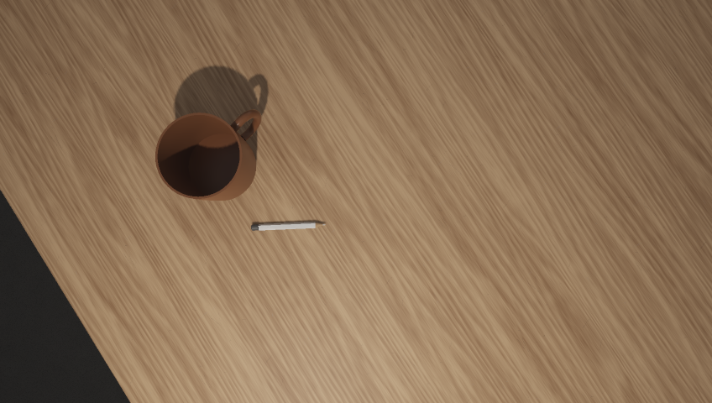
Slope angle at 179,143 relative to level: 88°
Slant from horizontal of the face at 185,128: 89°
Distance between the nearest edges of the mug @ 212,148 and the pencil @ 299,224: 1.6 inches
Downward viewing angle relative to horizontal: 87°
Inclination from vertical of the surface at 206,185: 90°
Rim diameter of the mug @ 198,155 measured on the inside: 3.6 inches
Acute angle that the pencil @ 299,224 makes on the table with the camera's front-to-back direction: 86°
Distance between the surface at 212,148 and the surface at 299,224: 5.9 inches
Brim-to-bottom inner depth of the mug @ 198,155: 3.7 inches
